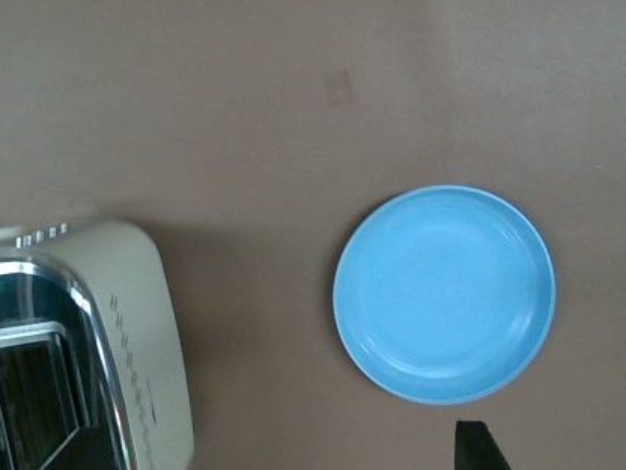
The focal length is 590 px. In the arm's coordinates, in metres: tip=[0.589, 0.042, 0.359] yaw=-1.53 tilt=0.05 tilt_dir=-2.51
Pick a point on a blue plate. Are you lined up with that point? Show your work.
Blue plate: at (444, 291)
Where the gripper would land: (300, 231)
Gap right in the image: about 0.130 m
Gap up in the image: about -0.058 m
Image right, in the arm's axes = (cos(yaw), sin(yaw)) = (cos(-1.53), sin(-1.53)) = (0.041, -0.999)
Image up, in the arm's axes = (-sin(yaw), cos(yaw)) = (0.999, 0.041)
Move = gap right * image right + gap up * image up = 0.130 * (0.041, -0.999) + (-0.058) * (0.999, 0.041) = (-0.053, -0.132) m
New position = tip + move = (0.589, 0.042) + (-0.053, -0.132) = (0.536, -0.090) m
Length of the move = sqrt((-0.053)^2 + (-0.132)^2) = 0.142 m
Lined up (within 0.02 m)? 0.142 >= 0.02, so no
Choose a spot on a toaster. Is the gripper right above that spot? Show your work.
Toaster: at (53, 315)
Where the gripper would land: (300, 231)
Gap right in the image: about -0.145 m
Gap up in the image: about -0.017 m
Image right, in the arm's axes = (cos(yaw), sin(yaw)) = (cos(-1.53), sin(-1.53)) = (0.041, -0.999)
Image up, in the arm's axes = (-sin(yaw), cos(yaw)) = (0.999, 0.041)
Move = gap right * image right + gap up * image up = -0.145 * (0.041, -0.999) + (-0.017) * (0.999, 0.041) = (-0.023, 0.144) m
New position = tip + move = (0.589, 0.042) + (-0.023, 0.144) = (0.566, 0.186) m
Length of the move = sqrt((-0.023)^2 + 0.144^2) = 0.146 m
Lined up (within 0.02 m)? 0.146 >= 0.02, so no
